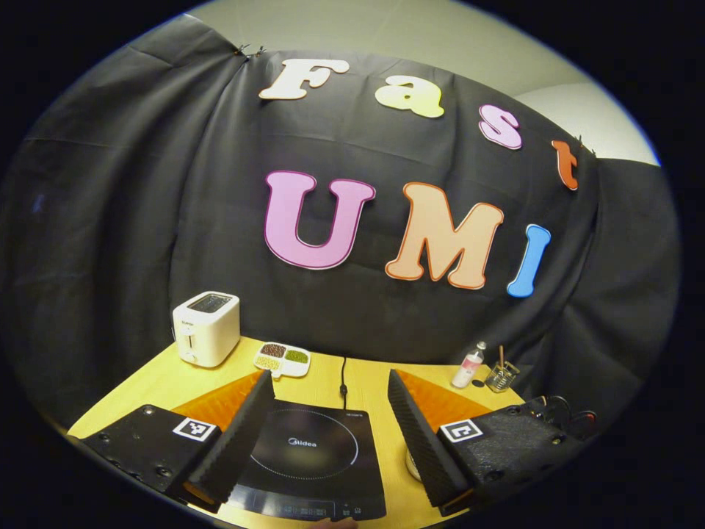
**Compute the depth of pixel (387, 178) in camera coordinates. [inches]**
23.8 inches

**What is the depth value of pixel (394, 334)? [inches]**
27.7 inches

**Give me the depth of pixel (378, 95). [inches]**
21.9 inches

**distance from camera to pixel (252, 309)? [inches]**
26.1 inches

